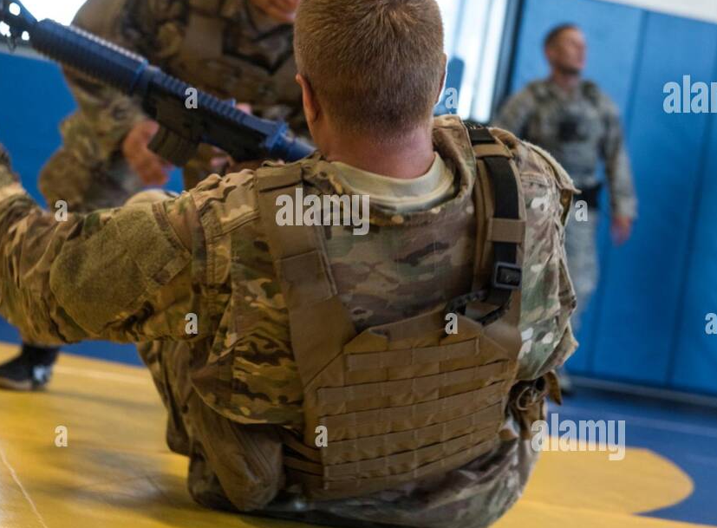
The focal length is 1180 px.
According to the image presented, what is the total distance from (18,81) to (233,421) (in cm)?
463

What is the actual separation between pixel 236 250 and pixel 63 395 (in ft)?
5.87

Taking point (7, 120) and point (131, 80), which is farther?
point (7, 120)

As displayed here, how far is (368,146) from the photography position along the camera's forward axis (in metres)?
1.90

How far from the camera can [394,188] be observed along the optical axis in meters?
1.91

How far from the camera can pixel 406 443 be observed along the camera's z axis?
209 centimetres

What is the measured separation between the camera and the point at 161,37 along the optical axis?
3.40 m

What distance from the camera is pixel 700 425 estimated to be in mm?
6364

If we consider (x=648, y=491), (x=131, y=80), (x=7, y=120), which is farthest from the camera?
(x=7, y=120)

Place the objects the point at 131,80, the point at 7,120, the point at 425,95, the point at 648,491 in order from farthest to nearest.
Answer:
the point at 7,120, the point at 648,491, the point at 131,80, the point at 425,95

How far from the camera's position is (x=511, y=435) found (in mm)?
2293

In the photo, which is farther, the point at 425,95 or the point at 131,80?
the point at 131,80

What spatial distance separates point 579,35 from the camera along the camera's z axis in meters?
6.54

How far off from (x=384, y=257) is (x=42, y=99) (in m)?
4.78

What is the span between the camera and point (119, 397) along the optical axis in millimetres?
3698

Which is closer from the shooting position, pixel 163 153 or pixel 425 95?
pixel 425 95

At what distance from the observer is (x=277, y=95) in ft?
11.3

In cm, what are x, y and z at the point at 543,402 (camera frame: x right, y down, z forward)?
(36, 27, 229)

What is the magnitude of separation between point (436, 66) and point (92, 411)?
6.04 ft

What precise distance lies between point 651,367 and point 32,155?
12.7ft

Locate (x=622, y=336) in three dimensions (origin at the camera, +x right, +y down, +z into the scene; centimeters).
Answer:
(159, 44, 719)

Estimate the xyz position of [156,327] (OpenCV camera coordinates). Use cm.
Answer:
(-33, 10, 194)

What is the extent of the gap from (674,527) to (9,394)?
1.84 m
